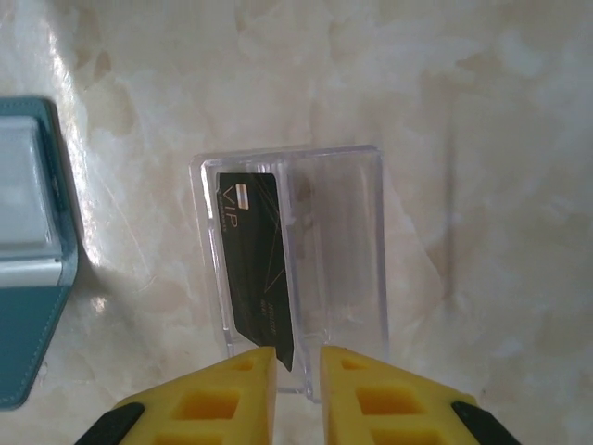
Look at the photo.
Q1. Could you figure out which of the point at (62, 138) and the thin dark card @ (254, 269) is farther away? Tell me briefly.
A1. Looks like the point at (62, 138).

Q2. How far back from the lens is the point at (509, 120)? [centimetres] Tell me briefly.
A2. It's roughly 18.2 cm from the lens.

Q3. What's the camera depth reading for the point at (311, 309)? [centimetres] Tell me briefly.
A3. The camera is 20.3 cm from the point at (311, 309).

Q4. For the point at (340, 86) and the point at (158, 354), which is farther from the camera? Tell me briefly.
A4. The point at (158, 354), it's more distant.

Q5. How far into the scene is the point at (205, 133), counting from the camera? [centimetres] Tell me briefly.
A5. Close to 18.3 cm.

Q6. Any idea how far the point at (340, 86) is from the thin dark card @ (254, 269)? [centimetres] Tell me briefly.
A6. Close to 9.8 cm.

